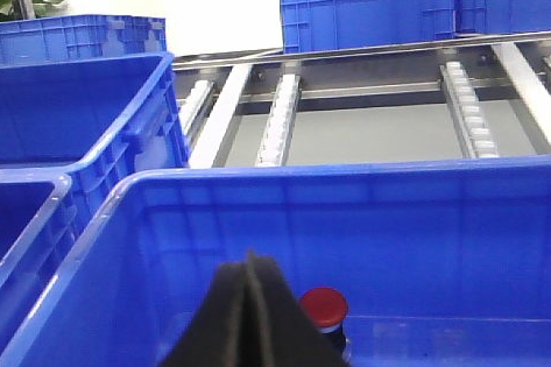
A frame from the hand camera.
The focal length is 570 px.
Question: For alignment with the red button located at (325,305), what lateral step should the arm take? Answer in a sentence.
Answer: The left/right displacement of the red button located at (325,305) relative to the tool tip is 0.066 m right.

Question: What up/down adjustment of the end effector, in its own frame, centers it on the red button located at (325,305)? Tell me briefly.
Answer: The gripper should go 0.206 m down.

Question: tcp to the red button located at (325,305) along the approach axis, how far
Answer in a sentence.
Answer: The remaining forward travel before the fingers are even with the red button located at (325,305) is 0.284 m.

